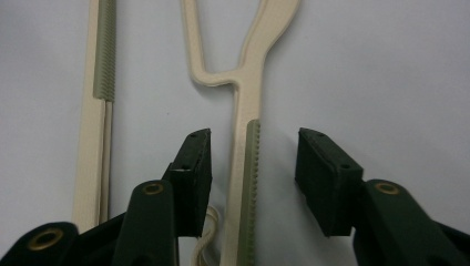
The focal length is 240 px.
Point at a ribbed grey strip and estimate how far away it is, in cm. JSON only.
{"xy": [253, 183], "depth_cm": 11.0}
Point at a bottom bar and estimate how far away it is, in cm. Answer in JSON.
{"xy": [94, 137], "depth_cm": 12.4}
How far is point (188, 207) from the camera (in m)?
0.072
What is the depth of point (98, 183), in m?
0.118
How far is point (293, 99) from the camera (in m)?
0.125
